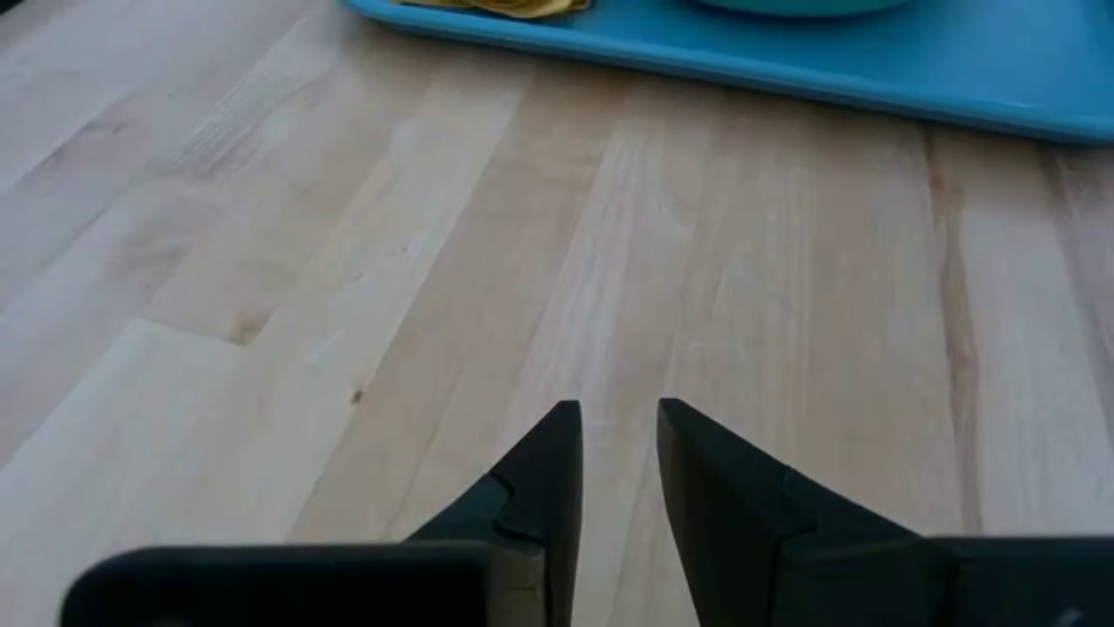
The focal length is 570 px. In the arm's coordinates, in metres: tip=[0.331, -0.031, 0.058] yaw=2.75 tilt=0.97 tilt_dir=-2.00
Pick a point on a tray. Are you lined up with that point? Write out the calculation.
Tray: at (987, 63)
Where the gripper would land, going straight down: (582, 521)
Offset right in the picture ≈ 0.212 m
Offset up in the picture ≈ 0.227 m
Picture right, in the arm's axes = (cos(yaw), sin(yaw)) = (cos(2.75), sin(2.75)) = (-0.924, 0.382)
Picture up, in the arm's axes = (-sin(yaw), cos(yaw)) = (-0.382, -0.924)
Move = offset right × picture right + offset up × picture up = 0.212 × (-0.924, 0.382) + 0.227 × (-0.382, -0.924) = (-0.283, -0.129) m
New position = tip + move = (0.331, -0.031) + (-0.283, -0.129) = (0.048, -0.160) m
Distance to move = √((-0.283)² + (-0.129)²) = 0.311 m
Lined up (within 0.02 m)? 0.311 ≥ 0.02, so no
